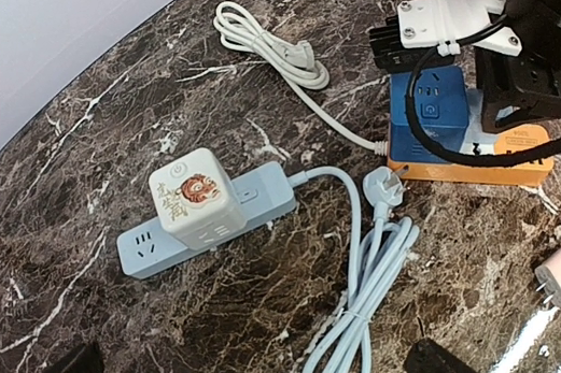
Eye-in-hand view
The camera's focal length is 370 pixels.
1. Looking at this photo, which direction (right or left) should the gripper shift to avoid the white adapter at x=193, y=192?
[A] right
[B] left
A
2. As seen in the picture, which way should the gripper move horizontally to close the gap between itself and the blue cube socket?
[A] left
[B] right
B
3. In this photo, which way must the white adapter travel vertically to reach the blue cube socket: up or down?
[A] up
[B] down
A
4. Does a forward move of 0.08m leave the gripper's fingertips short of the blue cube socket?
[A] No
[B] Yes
B
